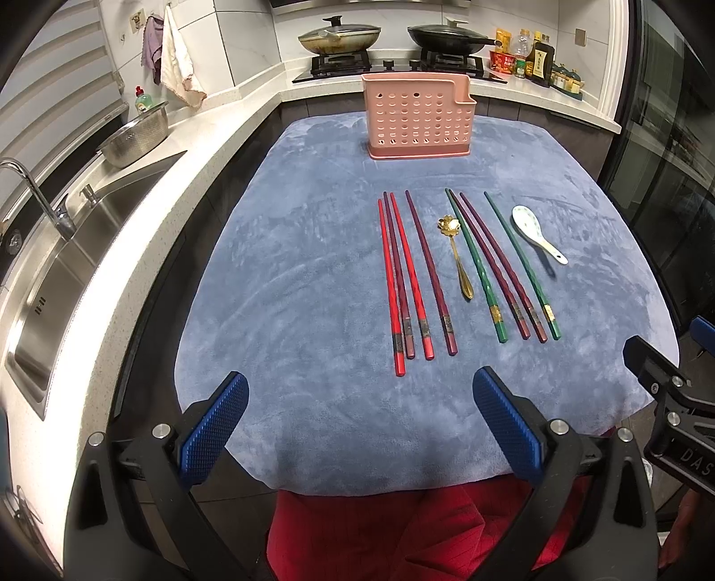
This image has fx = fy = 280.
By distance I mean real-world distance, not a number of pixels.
Between the spot at pixel 327,106 and the spot at pixel 243,182, the distance is 41.8 cm.
Between the spot at pixel 528,356 and the spot at pixel 473,461, the distance is 11.3 cm.
Between the spot at pixel 332,476 and the spot at pixel 370,154, the distance is 46.9 cm.
The distance between the lens and the spot at pixel 528,356 is 22.7 cm.
